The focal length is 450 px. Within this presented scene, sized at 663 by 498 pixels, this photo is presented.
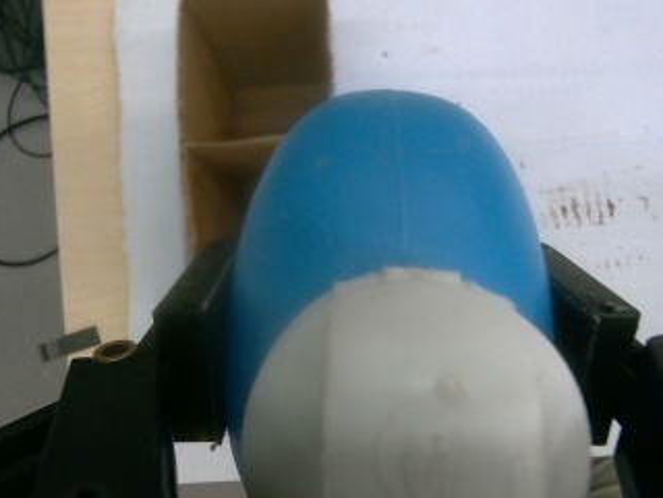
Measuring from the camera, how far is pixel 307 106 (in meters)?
0.447

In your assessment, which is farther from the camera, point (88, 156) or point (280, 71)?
point (88, 156)

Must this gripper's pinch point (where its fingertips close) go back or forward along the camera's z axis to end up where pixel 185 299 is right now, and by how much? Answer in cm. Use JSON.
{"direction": "back", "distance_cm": 3.8}

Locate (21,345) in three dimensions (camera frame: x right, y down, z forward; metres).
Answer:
(-0.810, 0.252, 1.163)

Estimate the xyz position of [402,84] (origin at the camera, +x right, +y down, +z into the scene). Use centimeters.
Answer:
(7.1, -16.4, 44.7)

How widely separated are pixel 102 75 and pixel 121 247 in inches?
7.28

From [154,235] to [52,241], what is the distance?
0.887m

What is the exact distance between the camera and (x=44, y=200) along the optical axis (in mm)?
1161

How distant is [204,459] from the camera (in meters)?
0.444

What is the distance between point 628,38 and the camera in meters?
0.440

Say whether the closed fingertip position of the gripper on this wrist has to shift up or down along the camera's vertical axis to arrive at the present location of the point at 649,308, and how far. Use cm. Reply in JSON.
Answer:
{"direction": "down", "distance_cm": 5.0}

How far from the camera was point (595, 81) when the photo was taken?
440 mm

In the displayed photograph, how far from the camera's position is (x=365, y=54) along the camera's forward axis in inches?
17.66

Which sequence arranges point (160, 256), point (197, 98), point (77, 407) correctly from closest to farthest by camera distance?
1. point (77, 407)
2. point (197, 98)
3. point (160, 256)

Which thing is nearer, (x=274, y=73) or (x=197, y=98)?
(x=197, y=98)

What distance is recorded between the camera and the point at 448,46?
0.446 m

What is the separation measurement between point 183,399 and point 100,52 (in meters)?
0.514

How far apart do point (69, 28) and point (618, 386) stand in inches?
23.03

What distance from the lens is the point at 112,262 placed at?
0.473 metres

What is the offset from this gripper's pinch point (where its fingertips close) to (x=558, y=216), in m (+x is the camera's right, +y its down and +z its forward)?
(0.212, -0.039, 0.324)

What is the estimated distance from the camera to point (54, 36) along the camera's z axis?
0.483 m

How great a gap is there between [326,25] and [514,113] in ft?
0.742

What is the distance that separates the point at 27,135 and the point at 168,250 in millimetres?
990

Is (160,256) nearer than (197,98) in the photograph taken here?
No

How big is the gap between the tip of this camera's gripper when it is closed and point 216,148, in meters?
0.213

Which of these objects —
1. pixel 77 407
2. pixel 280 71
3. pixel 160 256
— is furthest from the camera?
pixel 160 256

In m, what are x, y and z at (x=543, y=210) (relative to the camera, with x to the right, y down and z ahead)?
(0.207, -0.037, 0.438)
